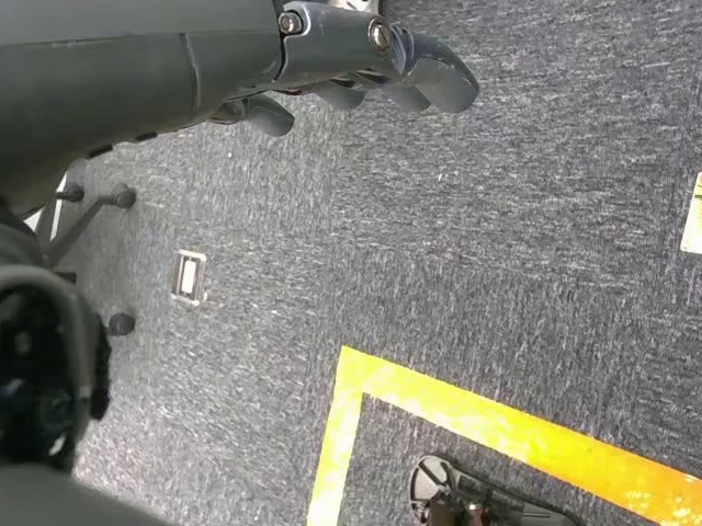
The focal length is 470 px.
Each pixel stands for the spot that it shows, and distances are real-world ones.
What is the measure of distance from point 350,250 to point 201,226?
1.395 ft

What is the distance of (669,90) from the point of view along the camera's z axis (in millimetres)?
619

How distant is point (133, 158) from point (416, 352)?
92.3 centimetres

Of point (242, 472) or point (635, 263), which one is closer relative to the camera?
point (635, 263)

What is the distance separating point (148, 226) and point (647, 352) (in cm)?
111.1

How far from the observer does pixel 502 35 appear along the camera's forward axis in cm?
74.6

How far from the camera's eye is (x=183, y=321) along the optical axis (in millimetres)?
1128

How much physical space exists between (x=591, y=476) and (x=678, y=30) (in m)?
0.61

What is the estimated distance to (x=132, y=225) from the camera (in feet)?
4.09

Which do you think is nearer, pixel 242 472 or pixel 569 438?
pixel 569 438

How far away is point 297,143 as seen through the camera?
943mm

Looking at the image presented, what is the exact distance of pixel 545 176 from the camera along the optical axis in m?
0.70

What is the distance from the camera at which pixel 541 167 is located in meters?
0.70

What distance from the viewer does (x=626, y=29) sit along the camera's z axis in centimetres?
64.8

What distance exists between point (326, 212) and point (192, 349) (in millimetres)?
482

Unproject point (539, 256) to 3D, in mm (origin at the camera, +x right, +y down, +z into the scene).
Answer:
(278, -9, 699)

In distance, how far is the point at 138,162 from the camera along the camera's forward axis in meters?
1.23

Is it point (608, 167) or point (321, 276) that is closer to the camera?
point (608, 167)

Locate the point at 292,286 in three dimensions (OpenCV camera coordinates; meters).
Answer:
(-0.118, 0.047, 0.953)

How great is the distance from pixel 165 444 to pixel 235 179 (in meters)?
0.67

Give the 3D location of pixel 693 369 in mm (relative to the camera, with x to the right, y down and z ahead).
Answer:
(431, 135, 592)
